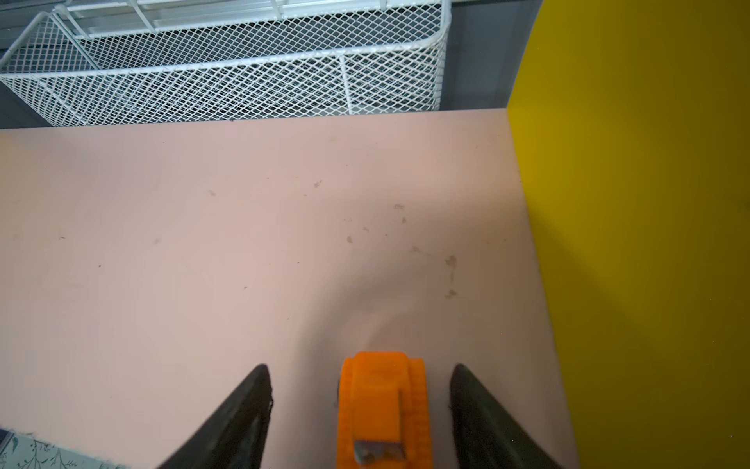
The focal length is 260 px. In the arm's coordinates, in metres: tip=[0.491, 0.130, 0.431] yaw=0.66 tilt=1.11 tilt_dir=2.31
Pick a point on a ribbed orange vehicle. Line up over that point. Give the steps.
Ribbed orange vehicle: pixel (382, 405)
Spot straight below the gripper: (358, 378)
Gap right in the picture ≈ 0.009 m
Gap up in the picture ≈ -0.010 m
Picture right, in the arm's axes = (cos(yaw), sin(yaw)) = (cos(0.66), sin(0.66)) = (0.790, 0.613)
Picture up, in the arm's axes = (-sin(yaw), cos(yaw)) = (-0.613, 0.790)
Move = gap right × picture right + gap up × picture up = 0.009 × (0.790, 0.613) + (-0.010) × (-0.613, 0.790) = (0.013, -0.002) m
New position = tip + move = (0.491, 0.130) + (0.013, -0.002) = (0.504, 0.128) m
Distance to move = √(0.013² + (-0.002)²) = 0.013 m
Already lined up (within 0.02 m)? 0.013 < 0.02, so yes
